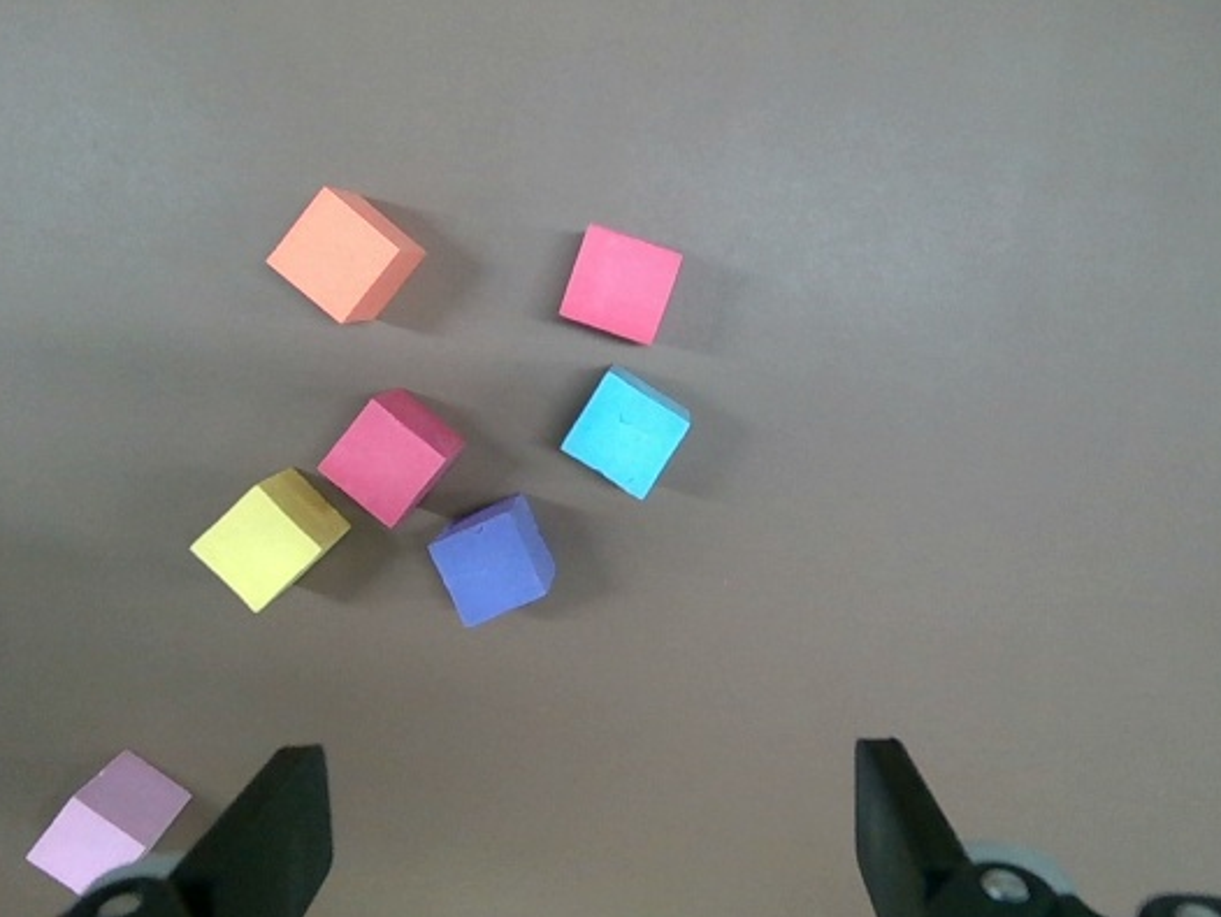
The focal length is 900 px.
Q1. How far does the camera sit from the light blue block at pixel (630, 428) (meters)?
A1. 0.557 meters

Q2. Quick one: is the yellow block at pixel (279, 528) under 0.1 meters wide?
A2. Yep

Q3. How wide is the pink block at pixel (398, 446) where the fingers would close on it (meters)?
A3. 0.062 meters

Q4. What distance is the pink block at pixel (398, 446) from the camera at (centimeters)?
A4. 56.3 centimeters

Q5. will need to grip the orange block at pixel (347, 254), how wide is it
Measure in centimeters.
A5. 7.3 centimeters

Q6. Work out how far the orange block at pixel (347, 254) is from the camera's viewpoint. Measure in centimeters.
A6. 53.8 centimeters

